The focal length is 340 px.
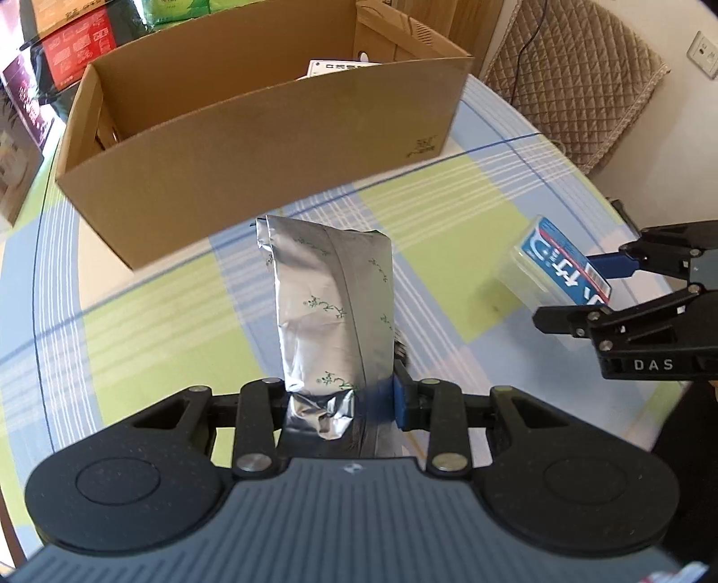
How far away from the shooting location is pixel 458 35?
0.720 metres

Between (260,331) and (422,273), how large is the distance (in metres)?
0.139

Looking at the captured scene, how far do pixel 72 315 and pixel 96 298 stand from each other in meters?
0.033

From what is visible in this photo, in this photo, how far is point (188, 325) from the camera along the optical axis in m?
0.240

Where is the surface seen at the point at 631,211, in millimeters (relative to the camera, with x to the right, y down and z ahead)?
(763, -207, 682)

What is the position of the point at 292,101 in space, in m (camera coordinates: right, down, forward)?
(-0.043, -0.123, 0.196)

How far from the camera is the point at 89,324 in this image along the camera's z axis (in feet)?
0.744

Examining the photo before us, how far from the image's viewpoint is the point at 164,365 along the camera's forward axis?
0.224 m

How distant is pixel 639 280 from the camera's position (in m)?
0.299

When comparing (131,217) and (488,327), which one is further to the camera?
(488,327)

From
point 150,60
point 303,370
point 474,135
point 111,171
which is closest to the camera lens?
point 303,370

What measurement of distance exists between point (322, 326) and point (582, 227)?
0.364 meters

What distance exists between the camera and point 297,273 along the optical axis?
105mm

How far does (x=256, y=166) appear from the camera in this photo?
234mm

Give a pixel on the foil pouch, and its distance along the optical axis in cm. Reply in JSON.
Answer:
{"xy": [332, 310], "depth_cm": 10.7}

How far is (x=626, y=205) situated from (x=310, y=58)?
2.884 feet

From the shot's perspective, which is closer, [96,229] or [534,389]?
[96,229]

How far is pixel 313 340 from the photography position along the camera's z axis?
0.341 ft
